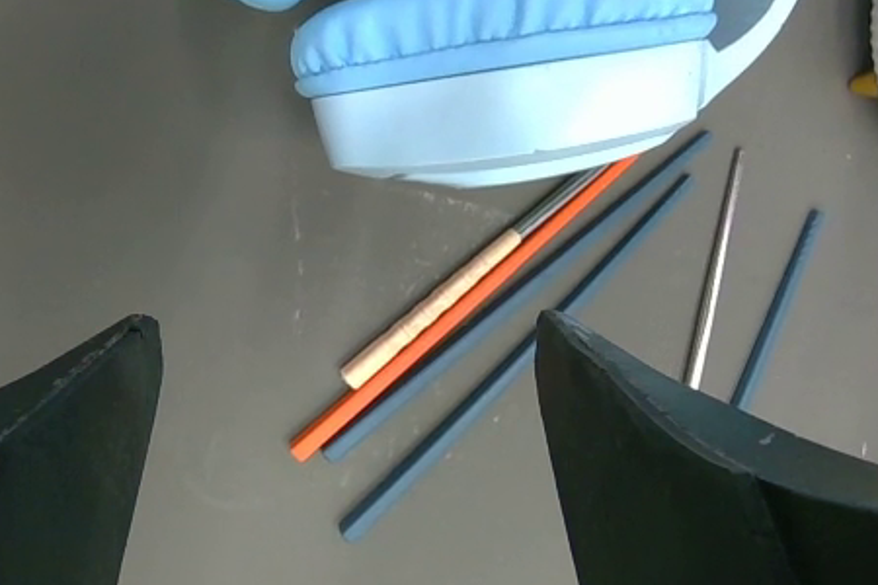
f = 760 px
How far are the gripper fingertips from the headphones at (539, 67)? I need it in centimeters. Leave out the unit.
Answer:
7.6
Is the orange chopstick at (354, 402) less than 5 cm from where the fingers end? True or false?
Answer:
False.
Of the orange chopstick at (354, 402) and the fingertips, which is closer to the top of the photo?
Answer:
The fingertips.
